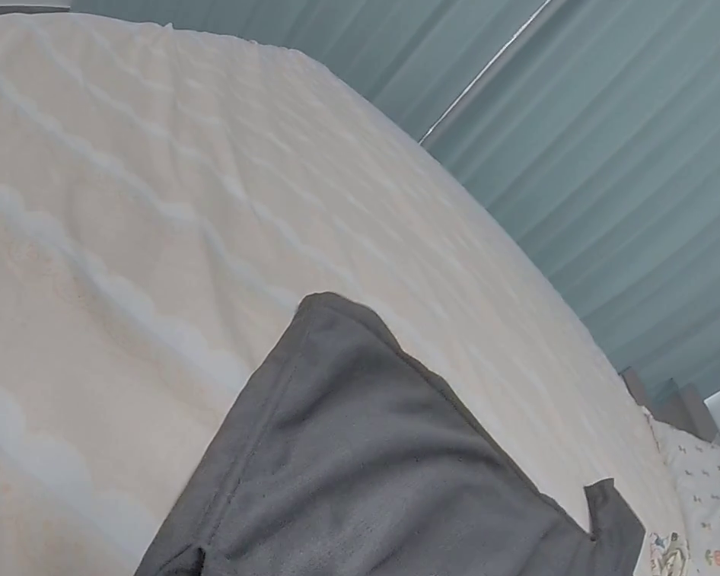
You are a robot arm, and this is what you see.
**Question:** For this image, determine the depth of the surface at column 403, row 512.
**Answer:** 168 millimeters

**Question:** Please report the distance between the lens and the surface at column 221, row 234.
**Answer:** 235 millimeters

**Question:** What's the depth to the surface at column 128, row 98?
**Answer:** 287 millimeters

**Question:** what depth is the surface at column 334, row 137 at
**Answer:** 591 millimeters

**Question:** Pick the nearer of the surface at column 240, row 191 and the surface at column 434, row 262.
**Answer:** The surface at column 240, row 191

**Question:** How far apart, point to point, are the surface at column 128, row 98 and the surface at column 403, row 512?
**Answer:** 357 millimeters

